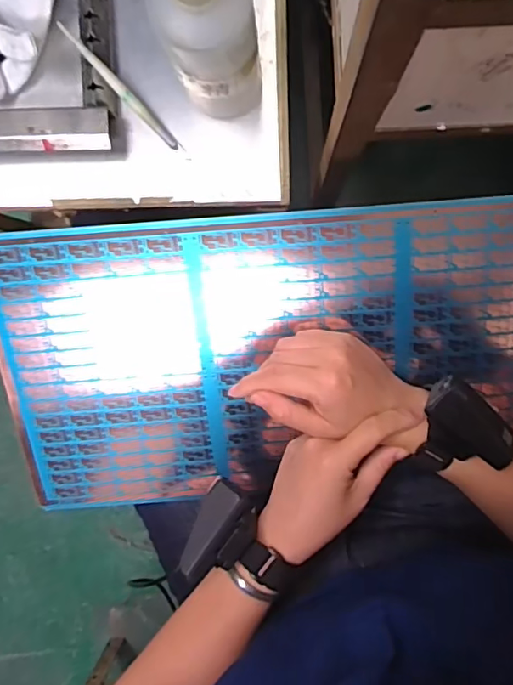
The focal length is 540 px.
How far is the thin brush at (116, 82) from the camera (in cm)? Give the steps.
Edges: (55, 22), (181, 152)
Real size parallel to the image plane ≈ 16.2 cm
Size in the image = √((181 - 55)² + (152 - 22)²) = 181 px
Depth = focal length × real size / size in the image = 540 × 16.2 / 181 = 48.3 cm
